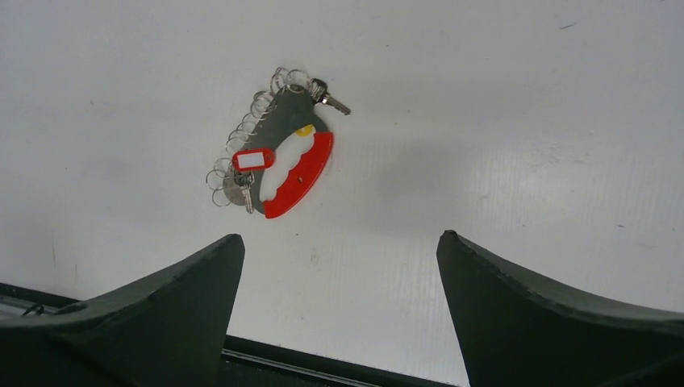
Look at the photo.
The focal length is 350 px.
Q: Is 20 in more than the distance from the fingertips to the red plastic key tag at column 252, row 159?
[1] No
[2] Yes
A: [2]
